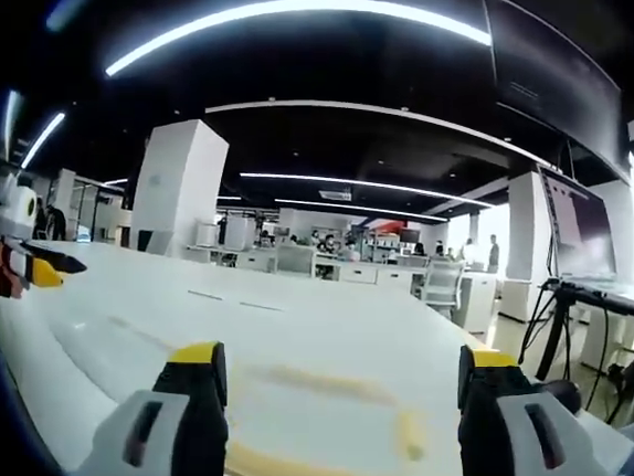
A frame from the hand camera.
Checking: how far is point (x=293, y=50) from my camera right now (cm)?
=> Depth: 194.0 cm.
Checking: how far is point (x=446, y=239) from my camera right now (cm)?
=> Depth: 460.6 cm.
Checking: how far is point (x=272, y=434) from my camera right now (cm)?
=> Depth: 14.9 cm.
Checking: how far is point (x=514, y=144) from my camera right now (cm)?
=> Depth: 239.8 cm.
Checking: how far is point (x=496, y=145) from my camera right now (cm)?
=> Depth: 266.9 cm.
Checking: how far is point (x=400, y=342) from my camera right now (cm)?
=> Depth: 39.9 cm.
